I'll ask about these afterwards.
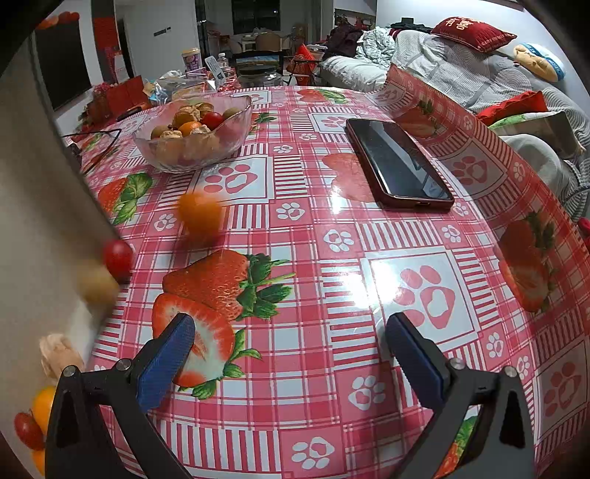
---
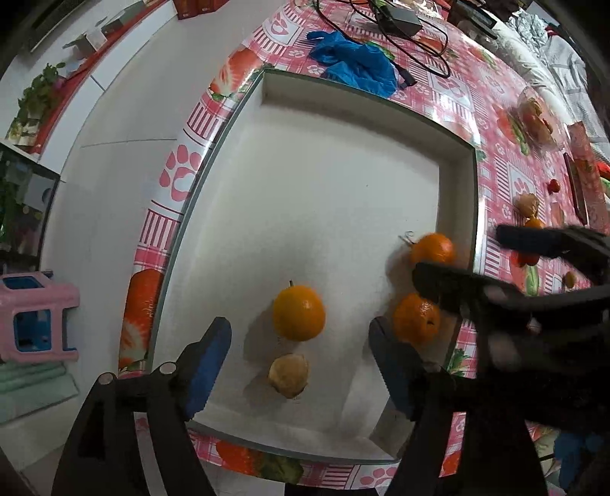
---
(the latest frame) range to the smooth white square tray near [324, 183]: 17.7 cm
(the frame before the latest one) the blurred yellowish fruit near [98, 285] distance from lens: 9.7 cm
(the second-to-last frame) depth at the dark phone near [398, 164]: 18.3 cm
